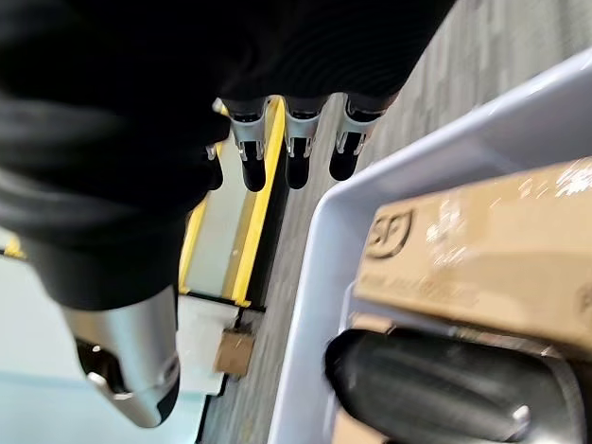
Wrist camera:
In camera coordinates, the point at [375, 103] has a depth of ten centimetres.
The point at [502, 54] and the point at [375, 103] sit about eighty-seven centimetres from each other.
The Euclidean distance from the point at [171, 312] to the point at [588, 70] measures twenty-eight centimetres.
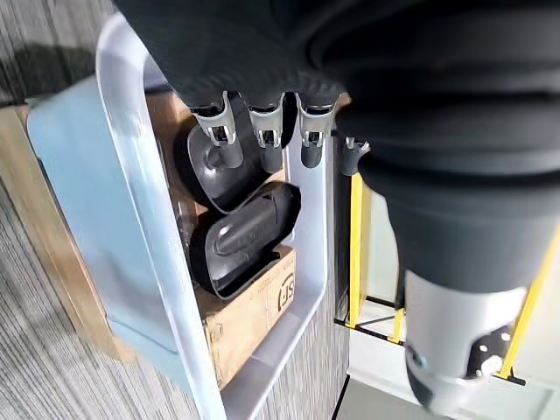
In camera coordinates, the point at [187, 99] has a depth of ten centimetres.
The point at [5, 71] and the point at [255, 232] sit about fifty-two centimetres from each other.
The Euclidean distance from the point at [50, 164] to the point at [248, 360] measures forty-three centimetres.
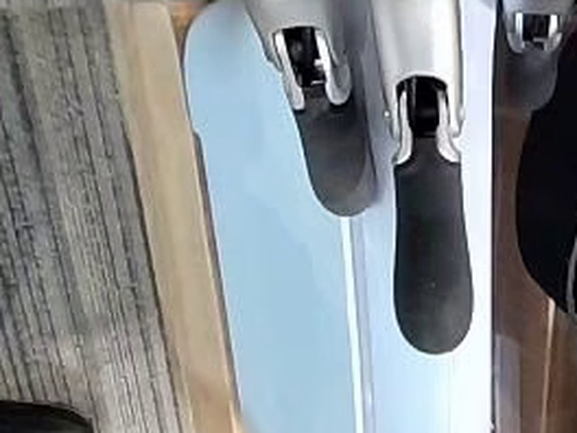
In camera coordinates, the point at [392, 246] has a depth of thirteen centimetres.
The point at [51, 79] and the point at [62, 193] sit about eight centimetres from each other.
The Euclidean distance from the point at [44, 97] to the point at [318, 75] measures forty-eight centimetres.
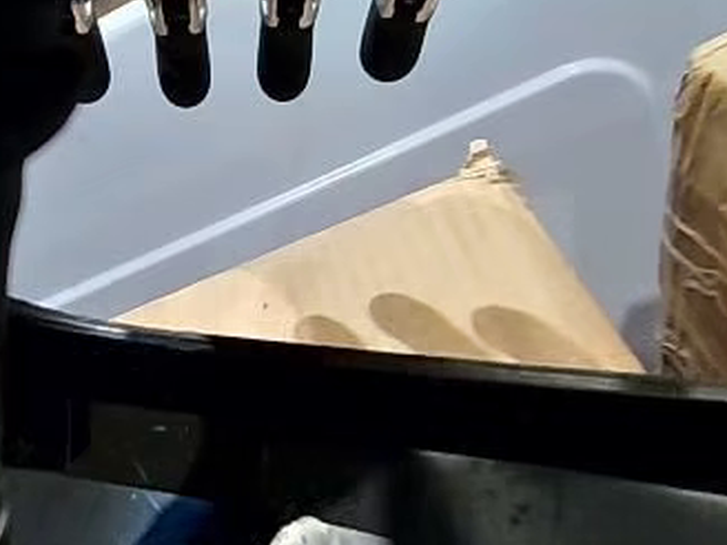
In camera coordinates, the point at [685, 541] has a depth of eight centimetres.
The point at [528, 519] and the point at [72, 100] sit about seven centimetres from each other.
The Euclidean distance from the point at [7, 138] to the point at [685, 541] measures eight centimetres.
